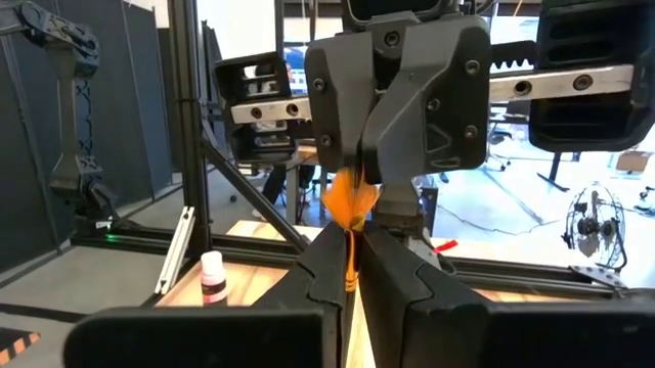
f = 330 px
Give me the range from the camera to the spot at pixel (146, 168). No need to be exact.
Roughly 301 cm
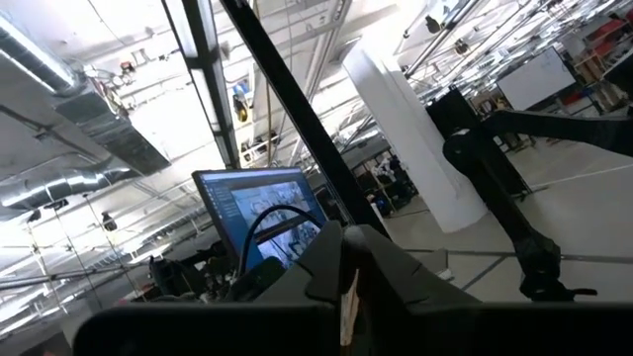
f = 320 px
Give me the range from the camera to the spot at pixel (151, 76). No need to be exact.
Roughly 278 cm
